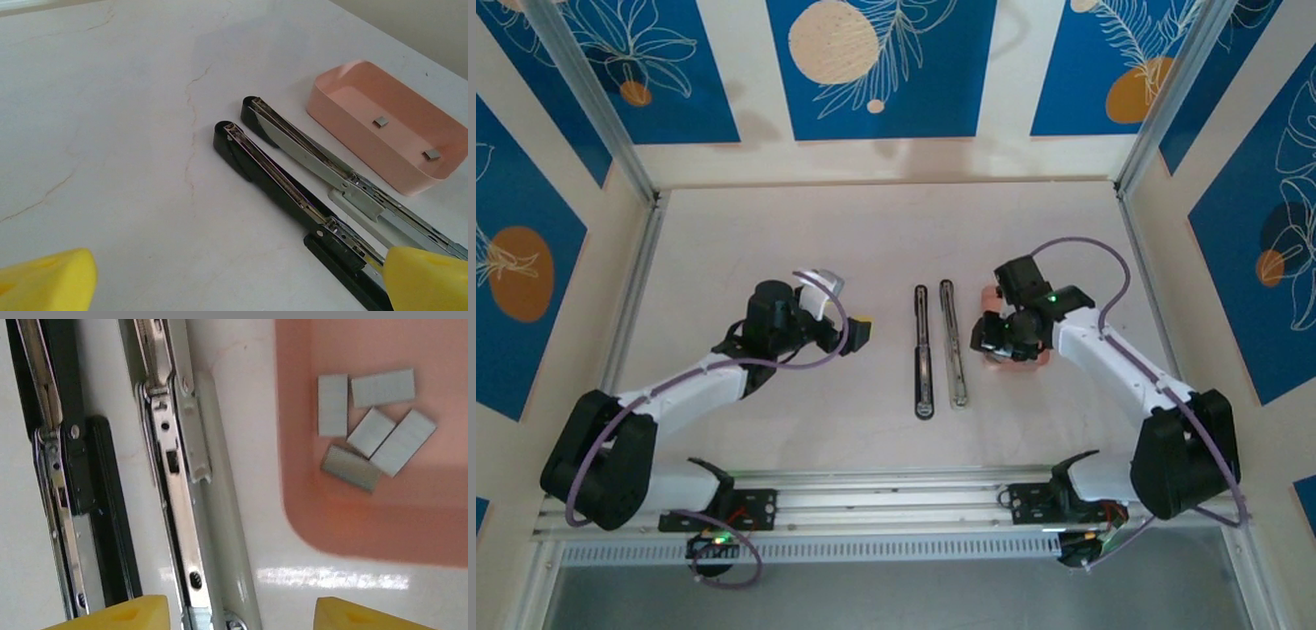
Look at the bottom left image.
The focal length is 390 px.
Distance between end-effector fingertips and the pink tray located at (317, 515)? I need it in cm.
7.2 cm
